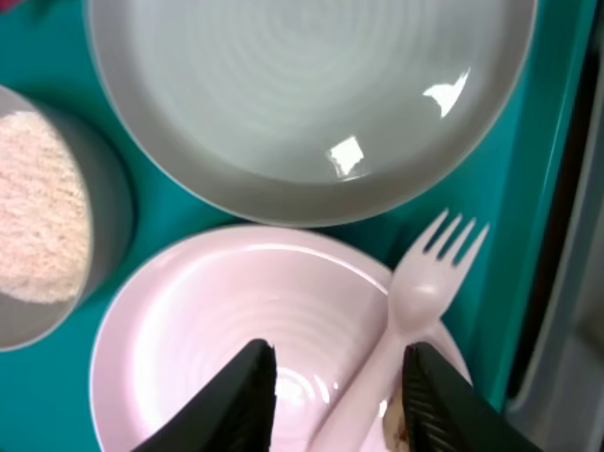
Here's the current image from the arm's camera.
Give the horizontal offset in the image from the fingertips to the white plate seen at (275, 284). Answer: left 3.1 centimeters
What direction, left or right, puts the gripper in line with the white plastic fork? Answer: right
After going 30 centimeters forward, am I still short of the white plate seen at (275, 284)? Reply YES or NO. Answer: NO
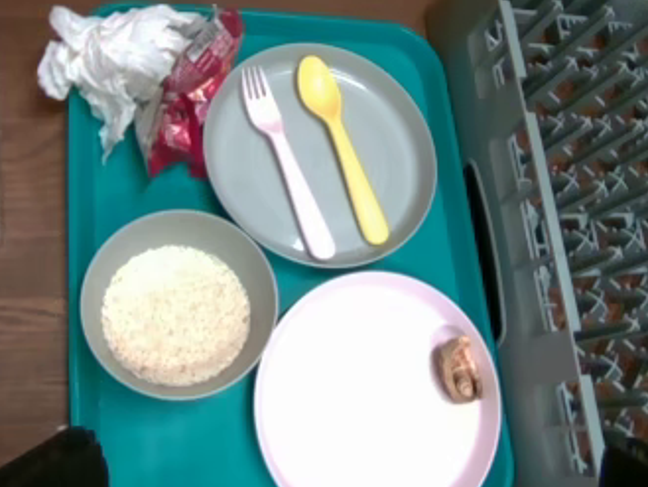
Give the horizontal offset in the image from the fingertips to the plate seen at (377, 450). Answer: right 1.6 centimeters
What direction, left or right, puts the gripper in line with the white plastic fork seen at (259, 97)? Answer: left
After going 90 centimeters forward, am I still short of the white plastic fork? Reply YES or NO. Answer: NO
